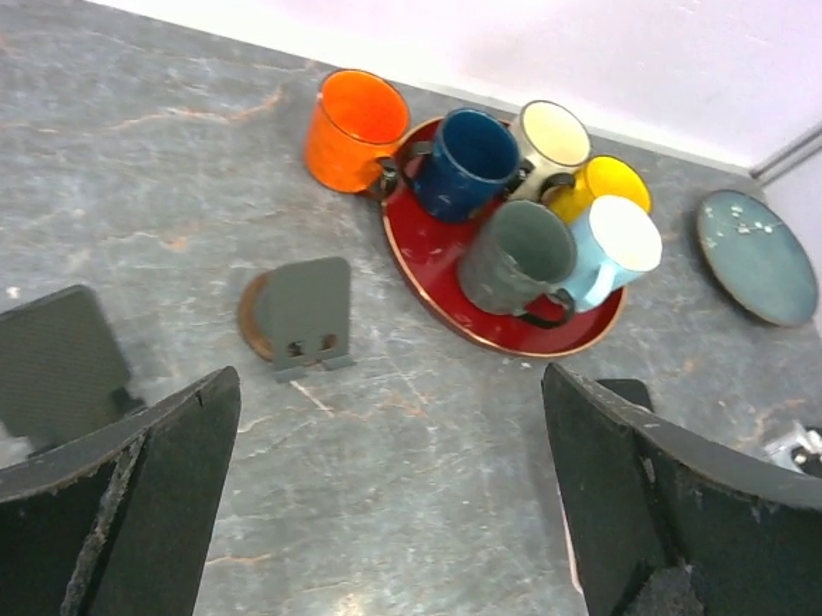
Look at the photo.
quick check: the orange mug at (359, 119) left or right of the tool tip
It's left for the orange mug at (359, 119).
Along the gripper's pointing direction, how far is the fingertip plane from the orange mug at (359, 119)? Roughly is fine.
41 centimetres or so.
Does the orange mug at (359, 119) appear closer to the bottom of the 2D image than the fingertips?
No.
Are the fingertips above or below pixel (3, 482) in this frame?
The fingertips appear above pixel (3, 482) in the frame.
